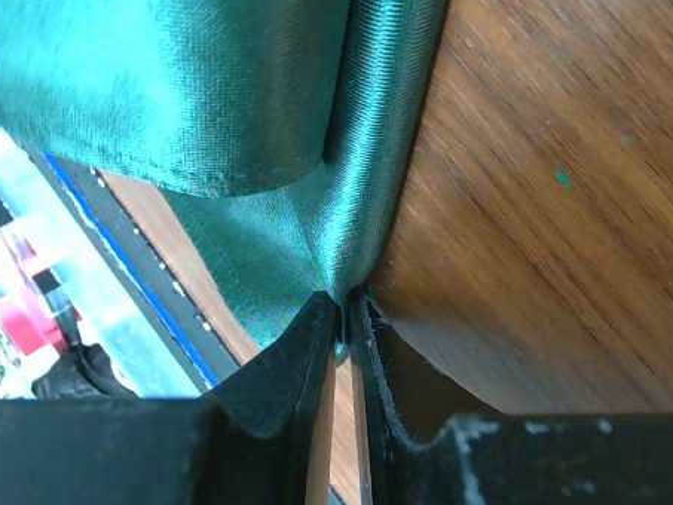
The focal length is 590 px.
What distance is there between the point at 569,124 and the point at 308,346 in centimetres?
5.7

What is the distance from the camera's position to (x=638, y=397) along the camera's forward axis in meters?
0.10

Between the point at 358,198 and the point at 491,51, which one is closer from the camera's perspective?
the point at 491,51

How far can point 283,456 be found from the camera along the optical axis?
6.5 cm

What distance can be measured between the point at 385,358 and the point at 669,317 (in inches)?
1.70

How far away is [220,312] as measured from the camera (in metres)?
0.27

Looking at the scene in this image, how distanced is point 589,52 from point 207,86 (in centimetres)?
5.2

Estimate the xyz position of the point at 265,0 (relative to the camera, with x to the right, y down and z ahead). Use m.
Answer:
(-0.010, -0.034, 0.078)

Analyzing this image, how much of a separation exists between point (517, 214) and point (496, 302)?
2.3 centimetres

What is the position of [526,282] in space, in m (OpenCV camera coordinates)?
(0.033, 0.005, 0.101)

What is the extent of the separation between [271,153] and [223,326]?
19.4 cm

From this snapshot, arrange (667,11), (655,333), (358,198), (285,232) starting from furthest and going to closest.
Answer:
1. (285,232)
2. (358,198)
3. (655,333)
4. (667,11)

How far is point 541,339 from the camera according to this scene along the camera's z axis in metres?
0.11

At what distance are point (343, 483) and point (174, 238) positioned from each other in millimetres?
135

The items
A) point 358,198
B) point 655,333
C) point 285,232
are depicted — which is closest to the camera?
point 655,333

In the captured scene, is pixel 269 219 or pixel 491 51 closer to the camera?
pixel 491 51

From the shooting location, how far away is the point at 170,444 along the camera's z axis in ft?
0.12

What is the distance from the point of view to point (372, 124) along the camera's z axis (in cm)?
9.7

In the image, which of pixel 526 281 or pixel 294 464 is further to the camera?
pixel 526 281

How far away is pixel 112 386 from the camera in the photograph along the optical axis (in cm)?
91.4

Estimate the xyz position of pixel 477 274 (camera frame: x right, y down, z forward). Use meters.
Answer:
(0.026, 0.004, 0.110)

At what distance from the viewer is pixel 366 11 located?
0.09 metres

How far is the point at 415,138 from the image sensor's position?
0.334 feet
